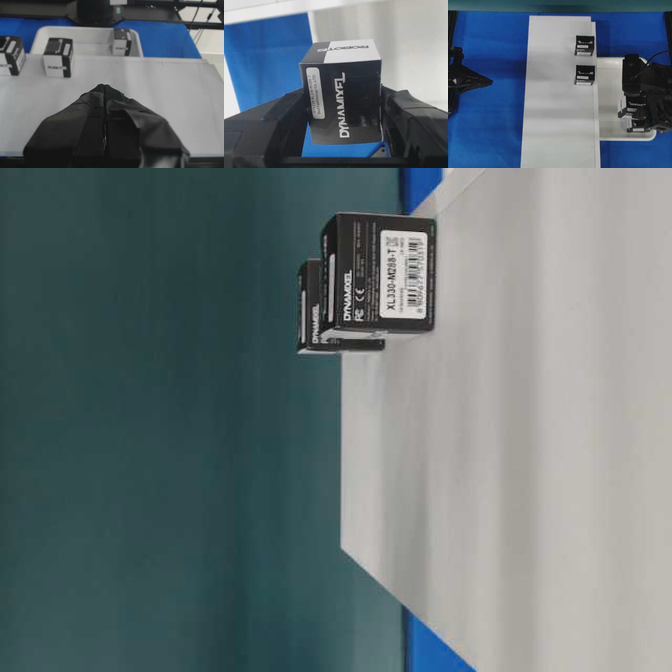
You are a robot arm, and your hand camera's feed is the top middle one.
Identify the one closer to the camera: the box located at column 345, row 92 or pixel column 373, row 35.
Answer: It's the box located at column 345, row 92.
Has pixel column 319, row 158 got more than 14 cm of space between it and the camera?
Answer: No
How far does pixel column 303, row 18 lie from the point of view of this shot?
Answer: Roughly 36.4 cm.
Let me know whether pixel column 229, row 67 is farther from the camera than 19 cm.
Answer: Yes
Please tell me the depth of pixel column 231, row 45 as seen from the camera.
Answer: I'd estimate 40.4 cm.
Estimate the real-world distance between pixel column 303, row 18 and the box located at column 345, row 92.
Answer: Around 25.9 cm.
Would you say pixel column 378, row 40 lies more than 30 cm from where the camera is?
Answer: Yes
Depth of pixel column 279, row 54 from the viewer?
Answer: Pixel column 279, row 54 sits about 39.4 cm away.
